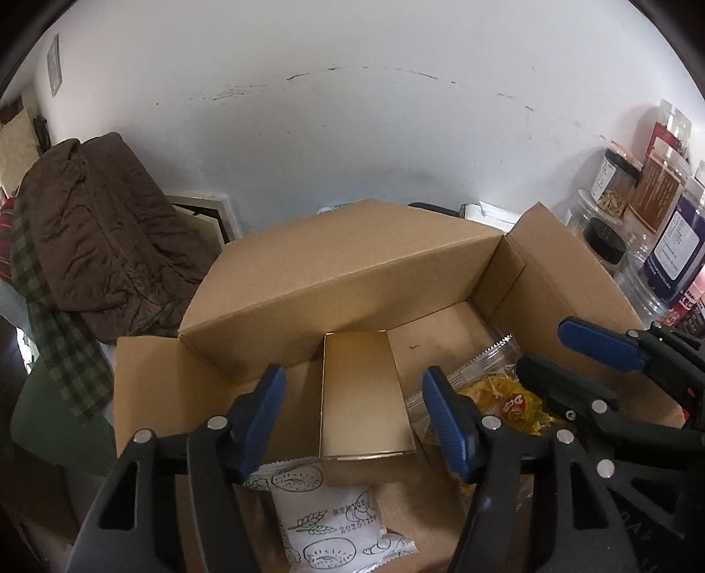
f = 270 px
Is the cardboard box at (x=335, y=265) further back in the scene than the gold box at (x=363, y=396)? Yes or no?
yes
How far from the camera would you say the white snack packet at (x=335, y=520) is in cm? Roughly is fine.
10 cm
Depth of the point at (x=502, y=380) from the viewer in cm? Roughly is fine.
16 cm
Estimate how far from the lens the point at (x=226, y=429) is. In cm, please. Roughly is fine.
7 cm
